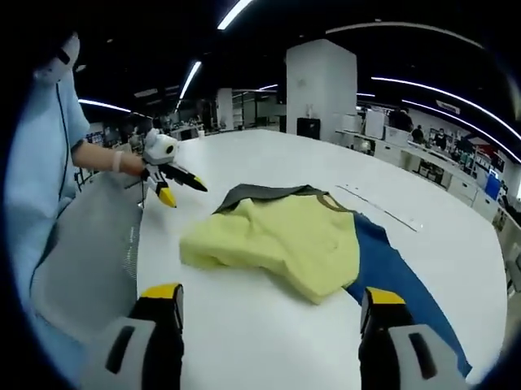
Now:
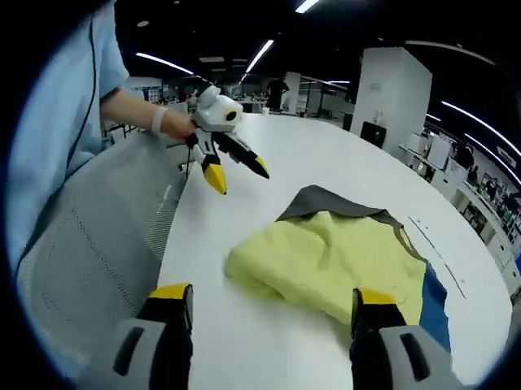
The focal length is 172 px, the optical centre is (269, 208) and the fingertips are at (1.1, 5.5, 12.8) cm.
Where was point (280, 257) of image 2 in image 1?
[217, 238]
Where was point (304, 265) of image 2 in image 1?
[236, 239]
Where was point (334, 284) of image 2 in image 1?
[265, 247]
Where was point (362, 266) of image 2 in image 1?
[288, 231]
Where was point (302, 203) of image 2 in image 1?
[229, 198]
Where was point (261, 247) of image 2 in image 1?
[201, 232]
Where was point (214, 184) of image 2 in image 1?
[166, 202]
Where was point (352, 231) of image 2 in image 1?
[274, 207]
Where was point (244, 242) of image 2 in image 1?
[190, 233]
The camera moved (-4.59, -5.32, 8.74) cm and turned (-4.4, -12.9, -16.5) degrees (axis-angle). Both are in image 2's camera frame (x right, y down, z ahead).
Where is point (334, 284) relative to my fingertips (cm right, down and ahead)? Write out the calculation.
Same point in image 1: (265, 247)
Lens distortion: too large to triangulate
Estimated depth: about 18.5 cm
Right of the camera: about 8.0 cm
Down from the camera: about 9.4 cm
From the fingertips = (right, down, depth) - fingertips = (8.0, 9.4, 18.5) - (1.1, 5.5, 12.8) = (6.9, 3.9, 5.7) cm
Between the fingers? no
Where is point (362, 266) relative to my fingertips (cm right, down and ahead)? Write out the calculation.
Same point in image 1: (288, 231)
Lens distortion: too large to triangulate
Estimated depth: about 21.0 cm
Right of the camera: about 13.3 cm
Down from the camera: about 8.4 cm
From the fingertips = (right, down, depth) - fingertips = (13.3, 8.4, 21.0) - (1.1, 5.5, 12.8) = (12.2, 2.9, 8.2) cm
Between the fingers? no
